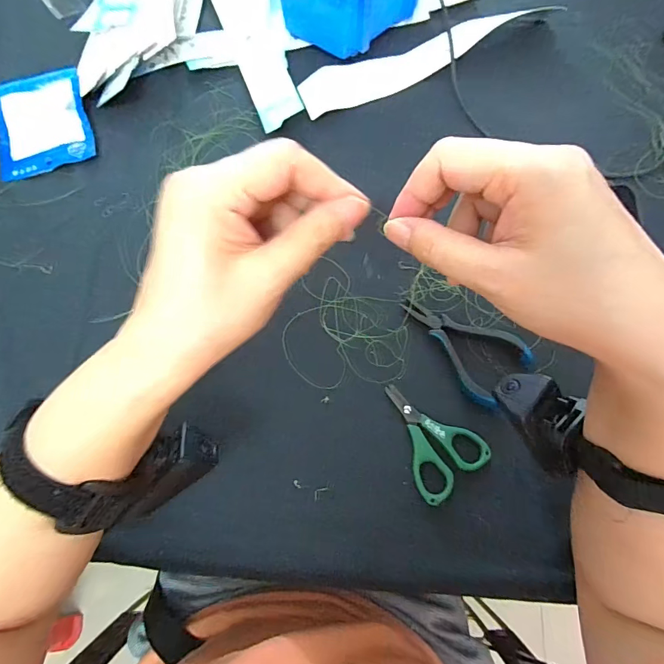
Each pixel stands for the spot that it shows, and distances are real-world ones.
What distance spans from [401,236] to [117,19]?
48.5cm

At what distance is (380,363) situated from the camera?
0.343 metres

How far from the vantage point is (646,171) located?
16.26 inches

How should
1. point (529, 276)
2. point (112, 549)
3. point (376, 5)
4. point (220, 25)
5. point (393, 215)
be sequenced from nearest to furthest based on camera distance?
point (529, 276) → point (393, 215) → point (112, 549) → point (376, 5) → point (220, 25)

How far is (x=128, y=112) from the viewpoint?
0.428 meters

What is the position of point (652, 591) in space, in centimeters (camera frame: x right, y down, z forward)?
(18.6, 15.1, 22.1)

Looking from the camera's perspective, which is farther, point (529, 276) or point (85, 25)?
point (85, 25)

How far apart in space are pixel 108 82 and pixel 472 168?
1.489ft

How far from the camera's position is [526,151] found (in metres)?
0.147

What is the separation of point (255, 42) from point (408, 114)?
20.3 centimetres

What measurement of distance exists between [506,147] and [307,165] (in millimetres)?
82

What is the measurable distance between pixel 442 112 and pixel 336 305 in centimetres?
27.1

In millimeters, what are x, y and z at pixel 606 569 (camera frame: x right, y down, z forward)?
(173, 149, 240)

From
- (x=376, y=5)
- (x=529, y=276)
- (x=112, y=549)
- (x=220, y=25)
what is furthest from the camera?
(x=220, y=25)

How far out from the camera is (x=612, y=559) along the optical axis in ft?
0.777

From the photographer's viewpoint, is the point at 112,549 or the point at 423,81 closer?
the point at 112,549

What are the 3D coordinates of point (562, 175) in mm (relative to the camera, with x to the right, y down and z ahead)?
(87, -59, 143)

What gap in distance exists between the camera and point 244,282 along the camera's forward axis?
0.167 metres

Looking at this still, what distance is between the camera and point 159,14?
0.436m

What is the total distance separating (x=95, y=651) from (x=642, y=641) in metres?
0.567

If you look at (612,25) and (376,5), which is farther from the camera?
(612,25)

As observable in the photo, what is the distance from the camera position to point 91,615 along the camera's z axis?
3.018ft

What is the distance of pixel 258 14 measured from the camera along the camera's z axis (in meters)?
0.466
